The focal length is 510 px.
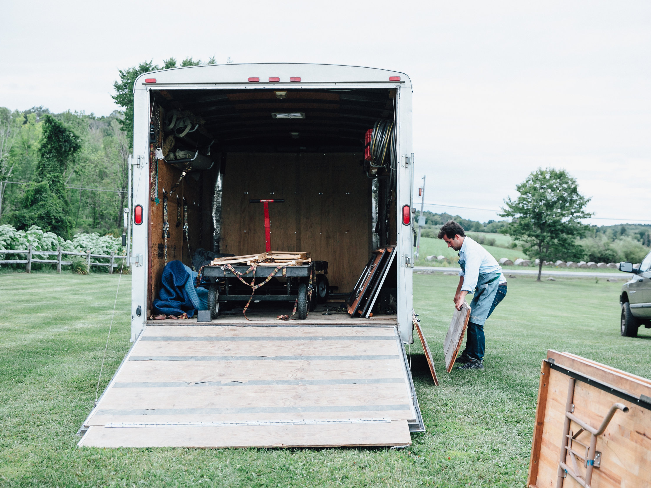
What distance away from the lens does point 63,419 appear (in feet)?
13.6

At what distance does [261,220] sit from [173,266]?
2879 mm

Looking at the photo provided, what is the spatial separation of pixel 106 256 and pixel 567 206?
24678mm

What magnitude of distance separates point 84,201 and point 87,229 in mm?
3285

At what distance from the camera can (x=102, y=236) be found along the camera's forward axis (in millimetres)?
40512

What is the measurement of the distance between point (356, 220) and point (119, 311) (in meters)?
6.09

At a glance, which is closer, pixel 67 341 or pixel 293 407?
pixel 293 407

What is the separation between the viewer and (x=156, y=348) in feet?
15.6

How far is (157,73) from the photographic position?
5179mm

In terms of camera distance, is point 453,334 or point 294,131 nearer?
point 453,334

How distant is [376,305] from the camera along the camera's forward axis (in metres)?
6.20

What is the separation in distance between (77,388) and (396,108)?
421 cm

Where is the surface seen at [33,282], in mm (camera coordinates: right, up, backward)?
(-9404, -1225, -16608)

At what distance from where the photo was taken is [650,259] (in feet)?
31.2

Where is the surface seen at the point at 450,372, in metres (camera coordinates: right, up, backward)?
(1.43, -1.47, -5.84)

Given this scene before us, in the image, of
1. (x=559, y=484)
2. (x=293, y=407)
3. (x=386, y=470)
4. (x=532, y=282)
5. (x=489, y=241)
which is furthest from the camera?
(x=489, y=241)

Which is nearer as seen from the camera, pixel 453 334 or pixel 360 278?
pixel 453 334

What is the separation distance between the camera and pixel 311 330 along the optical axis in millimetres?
5127

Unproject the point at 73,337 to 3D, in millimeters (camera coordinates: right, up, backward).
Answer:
(-3875, -1438, -7934)

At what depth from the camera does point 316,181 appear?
8901 millimetres

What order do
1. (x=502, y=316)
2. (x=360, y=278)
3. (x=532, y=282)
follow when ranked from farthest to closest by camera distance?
1. (x=532, y=282)
2. (x=502, y=316)
3. (x=360, y=278)

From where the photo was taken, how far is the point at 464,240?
592 centimetres

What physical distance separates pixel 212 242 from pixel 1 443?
5.33 metres
